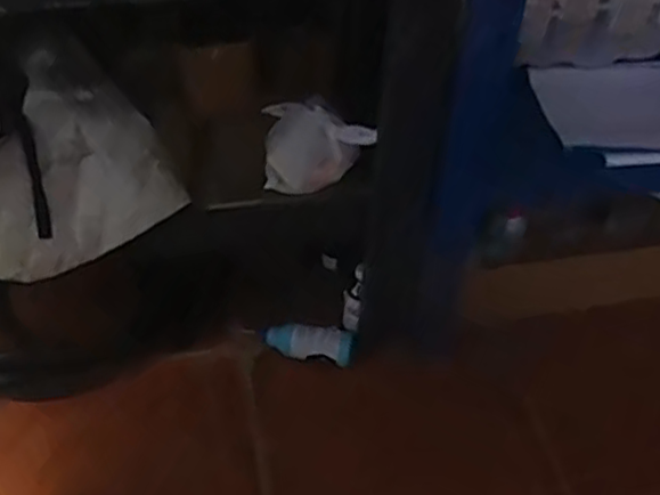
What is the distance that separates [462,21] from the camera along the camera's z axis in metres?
1.083

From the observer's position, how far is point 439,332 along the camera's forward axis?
143.2cm

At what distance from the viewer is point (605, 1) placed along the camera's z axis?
3.805ft

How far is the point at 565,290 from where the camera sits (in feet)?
4.651

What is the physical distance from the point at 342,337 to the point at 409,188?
0.299 meters

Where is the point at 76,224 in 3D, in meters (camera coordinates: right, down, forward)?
(-0.370, -0.034, 1.099)

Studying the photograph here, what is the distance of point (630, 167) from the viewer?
1.175 meters

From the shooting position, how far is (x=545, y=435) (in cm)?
132.2

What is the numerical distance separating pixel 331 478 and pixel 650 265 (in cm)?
69.5

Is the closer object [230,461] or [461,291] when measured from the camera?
[230,461]

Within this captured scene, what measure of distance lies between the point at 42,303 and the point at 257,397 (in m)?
0.465

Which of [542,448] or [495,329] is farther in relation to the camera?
[495,329]

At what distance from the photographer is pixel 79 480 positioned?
118.3 cm

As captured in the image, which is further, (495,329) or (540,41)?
(495,329)

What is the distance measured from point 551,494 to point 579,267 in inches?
15.61

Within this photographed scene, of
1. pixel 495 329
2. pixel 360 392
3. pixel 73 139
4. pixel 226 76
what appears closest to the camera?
pixel 73 139

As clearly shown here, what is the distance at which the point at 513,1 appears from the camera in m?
1.028

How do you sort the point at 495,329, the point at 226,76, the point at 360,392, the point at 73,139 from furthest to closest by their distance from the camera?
the point at 495,329 → the point at 360,392 → the point at 226,76 → the point at 73,139

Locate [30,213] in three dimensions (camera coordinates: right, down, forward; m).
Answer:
(-0.427, -0.048, 1.070)

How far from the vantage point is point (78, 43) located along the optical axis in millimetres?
1103

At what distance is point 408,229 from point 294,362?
0.317 metres

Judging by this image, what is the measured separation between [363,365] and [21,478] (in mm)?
596

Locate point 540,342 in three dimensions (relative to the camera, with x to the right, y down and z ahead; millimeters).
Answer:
(407, 184, 1489)
